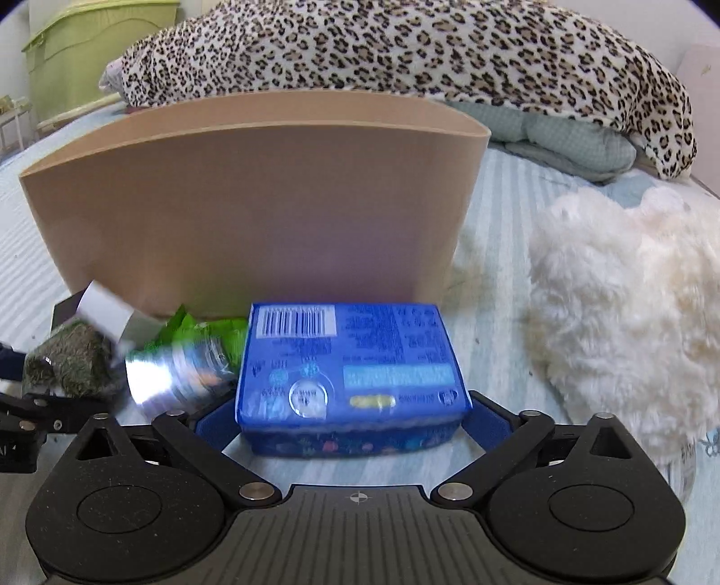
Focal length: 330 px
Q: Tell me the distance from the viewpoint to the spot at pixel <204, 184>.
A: 12.9 centimetres
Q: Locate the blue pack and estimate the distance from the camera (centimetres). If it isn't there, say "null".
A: <351, 373>, 13.7 centimetres
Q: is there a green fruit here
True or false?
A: False
